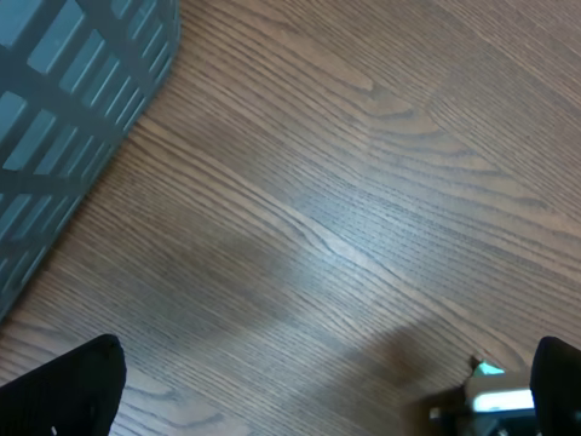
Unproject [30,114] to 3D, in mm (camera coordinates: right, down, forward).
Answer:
(-91, -37, 146)

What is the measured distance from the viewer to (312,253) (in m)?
0.308

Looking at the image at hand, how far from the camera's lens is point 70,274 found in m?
0.293

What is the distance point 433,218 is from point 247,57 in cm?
19.5

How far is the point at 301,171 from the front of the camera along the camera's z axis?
1.009 feet

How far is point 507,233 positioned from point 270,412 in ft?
0.802

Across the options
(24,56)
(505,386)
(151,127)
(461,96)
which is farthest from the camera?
(461,96)

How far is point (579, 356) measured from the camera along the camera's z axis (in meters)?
0.073

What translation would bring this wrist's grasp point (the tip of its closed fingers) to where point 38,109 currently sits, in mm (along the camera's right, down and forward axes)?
(-98, -73, 54)

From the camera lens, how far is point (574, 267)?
1.074 feet

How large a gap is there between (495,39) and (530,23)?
38 millimetres

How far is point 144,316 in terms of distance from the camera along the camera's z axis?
0.974 ft

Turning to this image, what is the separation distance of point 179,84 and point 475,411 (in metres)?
0.290

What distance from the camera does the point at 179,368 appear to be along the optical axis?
29.9cm

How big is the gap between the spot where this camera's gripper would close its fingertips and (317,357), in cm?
22.6

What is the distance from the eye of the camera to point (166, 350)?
0.978 ft

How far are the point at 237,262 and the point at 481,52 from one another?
0.879 ft

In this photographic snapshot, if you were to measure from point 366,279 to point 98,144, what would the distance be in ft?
0.679

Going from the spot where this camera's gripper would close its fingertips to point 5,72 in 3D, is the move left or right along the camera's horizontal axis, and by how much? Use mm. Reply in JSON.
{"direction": "left", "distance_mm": 91}

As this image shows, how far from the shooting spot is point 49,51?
0.135m

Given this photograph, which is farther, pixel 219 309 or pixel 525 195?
pixel 525 195

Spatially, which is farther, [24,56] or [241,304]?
[241,304]

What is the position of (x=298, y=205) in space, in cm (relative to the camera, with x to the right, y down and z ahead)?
(0.7, -1.0, 30.7)

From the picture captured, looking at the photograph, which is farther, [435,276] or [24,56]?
[435,276]

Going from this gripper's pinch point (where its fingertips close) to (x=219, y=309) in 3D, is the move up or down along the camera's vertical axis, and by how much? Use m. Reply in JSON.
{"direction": "down", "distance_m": 0.035}

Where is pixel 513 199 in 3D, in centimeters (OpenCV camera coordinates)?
(19.3, -1.6, 32.3)

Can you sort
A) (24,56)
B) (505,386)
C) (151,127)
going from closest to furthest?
1. (24,56)
2. (505,386)
3. (151,127)
